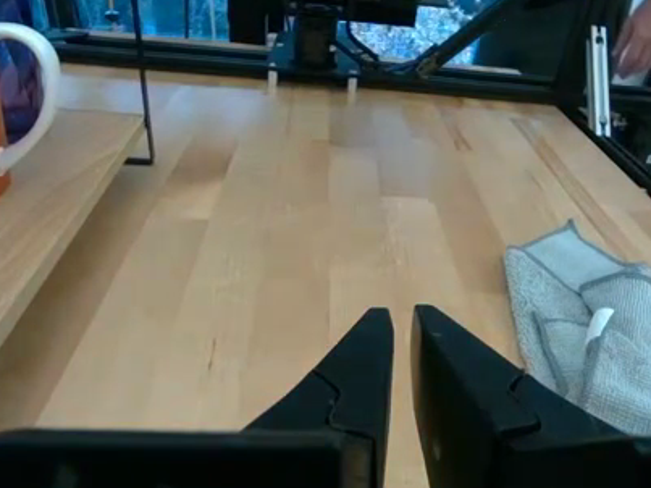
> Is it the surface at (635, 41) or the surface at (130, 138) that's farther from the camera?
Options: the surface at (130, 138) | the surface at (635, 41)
the surface at (635, 41)
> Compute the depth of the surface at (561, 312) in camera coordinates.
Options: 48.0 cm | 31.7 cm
31.7 cm
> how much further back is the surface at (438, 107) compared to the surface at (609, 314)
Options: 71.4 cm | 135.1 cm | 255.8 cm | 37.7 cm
37.7 cm
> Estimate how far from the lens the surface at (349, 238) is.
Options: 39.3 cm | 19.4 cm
39.3 cm
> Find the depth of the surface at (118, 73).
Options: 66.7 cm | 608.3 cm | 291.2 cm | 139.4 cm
66.7 cm
